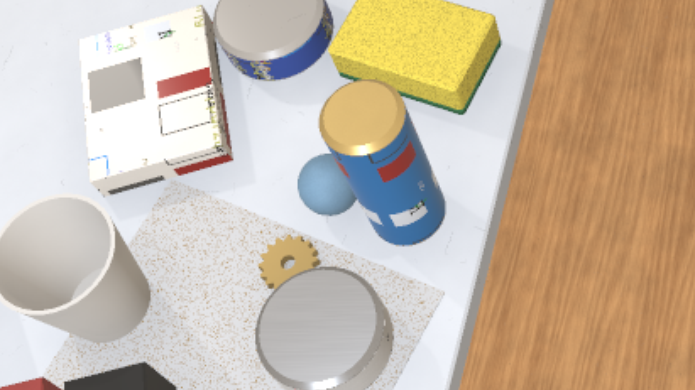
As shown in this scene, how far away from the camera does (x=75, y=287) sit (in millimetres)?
859

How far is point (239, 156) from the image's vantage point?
2.898ft

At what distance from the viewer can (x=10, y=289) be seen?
31.35 inches

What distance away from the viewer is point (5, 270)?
80.0 centimetres

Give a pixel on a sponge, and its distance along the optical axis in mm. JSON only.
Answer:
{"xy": [416, 46], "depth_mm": 845}

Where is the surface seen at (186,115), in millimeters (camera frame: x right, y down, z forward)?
(-114, -57, 881)

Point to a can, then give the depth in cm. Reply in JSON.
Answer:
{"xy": [273, 22], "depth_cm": 88.8}

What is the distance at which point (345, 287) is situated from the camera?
2.524ft

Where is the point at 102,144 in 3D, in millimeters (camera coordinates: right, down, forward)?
(-175, -36, 889)

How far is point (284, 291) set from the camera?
2.559 ft

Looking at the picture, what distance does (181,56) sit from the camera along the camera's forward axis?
2.979ft

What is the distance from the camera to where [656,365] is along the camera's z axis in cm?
152.6

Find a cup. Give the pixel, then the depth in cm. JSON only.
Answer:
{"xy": [68, 264], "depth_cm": 84.7}
